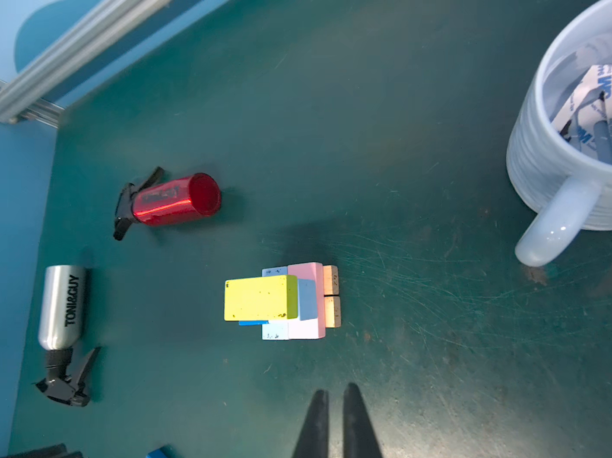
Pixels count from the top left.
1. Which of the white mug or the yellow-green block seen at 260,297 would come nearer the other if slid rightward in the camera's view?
The yellow-green block.
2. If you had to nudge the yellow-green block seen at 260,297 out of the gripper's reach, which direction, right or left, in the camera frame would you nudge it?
Left.
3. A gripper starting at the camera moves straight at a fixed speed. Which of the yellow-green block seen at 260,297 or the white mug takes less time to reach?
The white mug.
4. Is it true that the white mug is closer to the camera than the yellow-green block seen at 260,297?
Yes.
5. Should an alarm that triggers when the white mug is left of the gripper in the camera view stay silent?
Yes.
